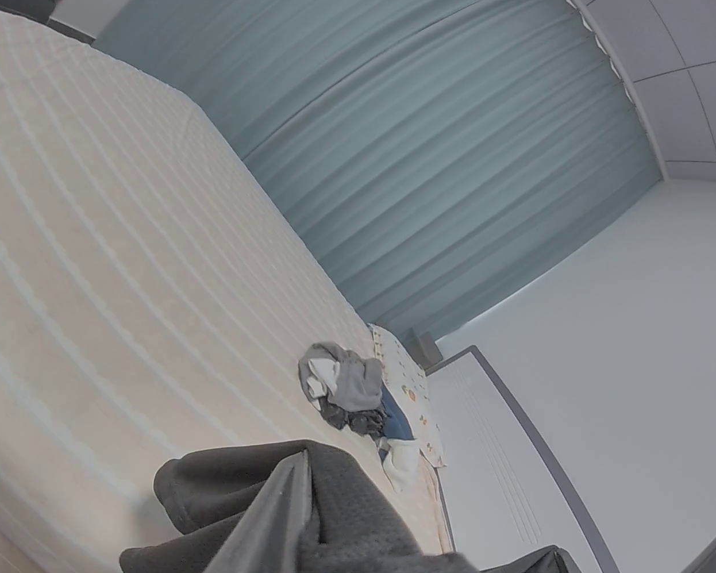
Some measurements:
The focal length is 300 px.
- Find the distance between the point at (416, 192) and the camera. Roughly is fine.
- Approximately 176 cm
- depth of the point at (511, 407)
Roughly is fine.
- Approximately 115 cm
- Guess how far the point at (89, 67) is from the lens. Roughly is fine.
- Approximately 51 cm
- Could you figure out which of the point at (206, 349) and the point at (461, 533) is farther away?
- The point at (461, 533)
- i need the depth for the point at (154, 58)
Roughly is fine.
- Approximately 145 cm
- Compute the norm of the vector from the point at (511, 407) to the point at (154, 58). Roughly is fine.
- Approximately 288 cm
